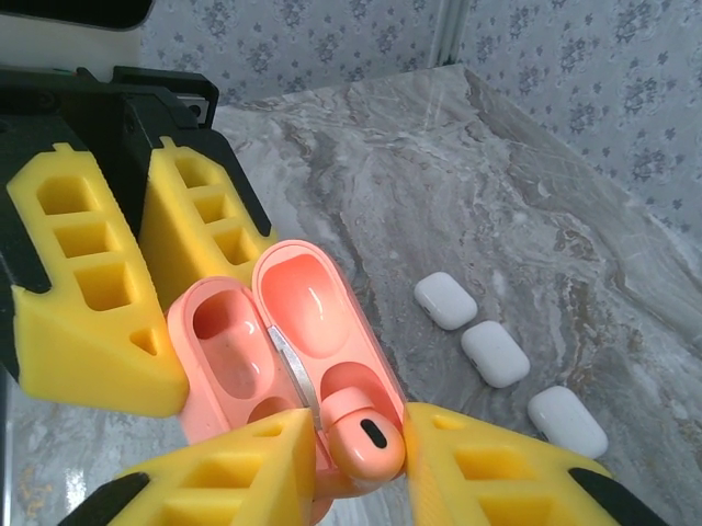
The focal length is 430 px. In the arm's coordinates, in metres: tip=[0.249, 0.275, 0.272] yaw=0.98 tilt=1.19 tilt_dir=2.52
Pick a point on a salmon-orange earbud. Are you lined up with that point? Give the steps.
Salmon-orange earbud: at (362, 438)
Where the gripper would land if lowered straight down: (357, 425)
Offset right in the image ≈ 0.001 m
Offset up in the image ≈ -0.004 m
Image right, in the arm's axes = (cos(yaw), sin(yaw)) = (cos(0.98), sin(0.98)) = (0.557, 0.830)
Image up, in the arm's axes = (-sin(yaw), cos(yaw)) = (-0.830, 0.557)
Move = offset right · image right + offset up · image up = 0.001 · (0.557, 0.830) + (-0.004) · (-0.830, 0.557) = (0.004, -0.001) m
Target = tip + move = (0.249, 0.275) + (0.004, -0.001) = (0.253, 0.274) m
Distance to move = √(0.004² + (-0.001)²) = 0.004 m
Lined up (within 0.02 m)? 0.004 < 0.02, so yes
